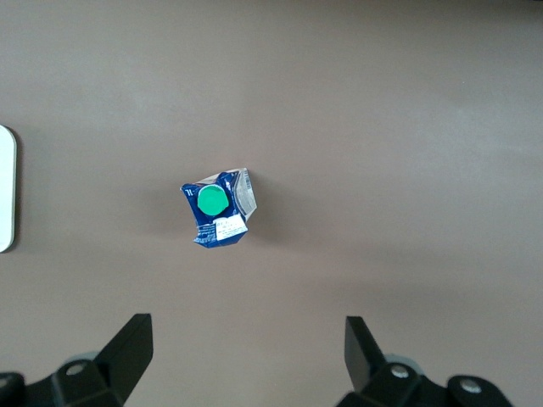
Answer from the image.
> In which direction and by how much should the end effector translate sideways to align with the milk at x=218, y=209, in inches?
left: 1.9 inches
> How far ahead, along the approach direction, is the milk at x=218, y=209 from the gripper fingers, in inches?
8.0 inches
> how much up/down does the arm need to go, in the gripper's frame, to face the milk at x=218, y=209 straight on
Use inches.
up: 1.2 inches
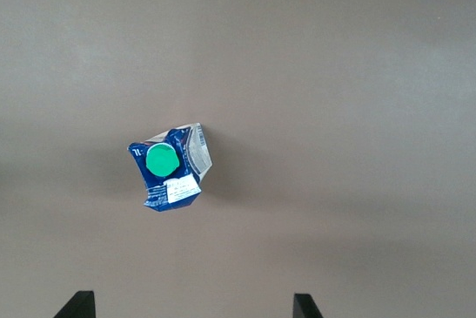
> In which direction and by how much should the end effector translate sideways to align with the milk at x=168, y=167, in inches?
left: 1.6 inches
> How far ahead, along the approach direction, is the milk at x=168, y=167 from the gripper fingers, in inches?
7.4 inches
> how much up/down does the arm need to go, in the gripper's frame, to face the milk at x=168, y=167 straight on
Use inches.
up: 2.0 inches
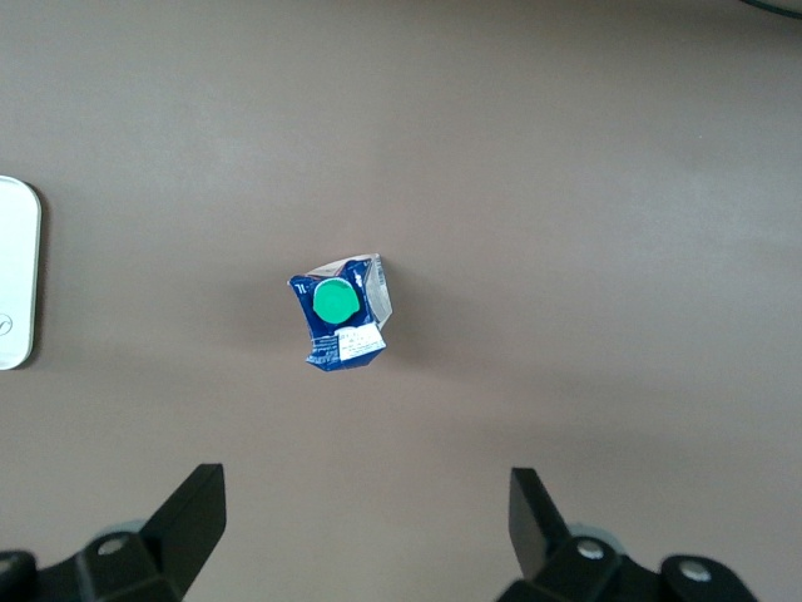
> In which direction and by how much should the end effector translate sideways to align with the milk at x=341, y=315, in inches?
left: 1.3 inches
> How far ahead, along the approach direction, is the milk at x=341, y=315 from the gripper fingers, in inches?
8.0 inches
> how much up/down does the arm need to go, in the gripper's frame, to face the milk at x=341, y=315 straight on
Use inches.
up: 1.1 inches
